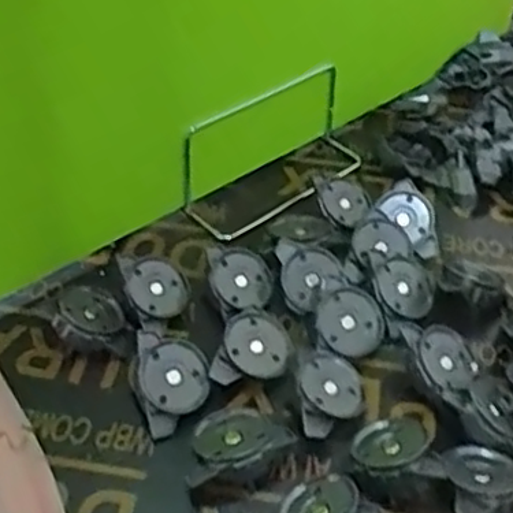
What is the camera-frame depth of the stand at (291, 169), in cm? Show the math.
Edges: (331, 64), (215, 240)
Actual span across the view ≈ 16.2 cm
Apparent span = √((331 - 215)² + (240 - 64)²) = 211 px
Focal length ≈ 810 px
Depth = focal length × actual span / apparent span = 810 × 16.2 / 211 = 62.2 cm
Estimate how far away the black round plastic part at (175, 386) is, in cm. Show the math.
Edges: (155, 334), (156, 441)
Actual span across the view ≈ 6.4 cm
Apparent span = √((156 - 155)² + (441 - 334)²) = 107 px
Depth = focal length × actual span / apparent span = 810 × 6.4 / 107 = 48.4 cm
